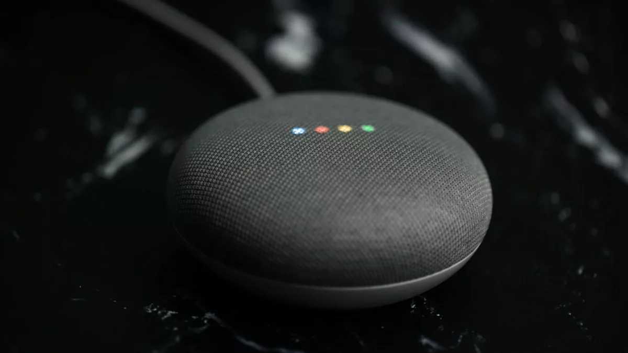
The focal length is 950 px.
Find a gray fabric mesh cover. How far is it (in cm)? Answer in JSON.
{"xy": [331, 191], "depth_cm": 28.0}
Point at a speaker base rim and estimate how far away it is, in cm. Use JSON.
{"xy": [326, 293], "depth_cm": 27.8}
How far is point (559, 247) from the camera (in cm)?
34.2
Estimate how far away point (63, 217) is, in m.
0.34
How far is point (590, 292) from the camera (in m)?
0.32
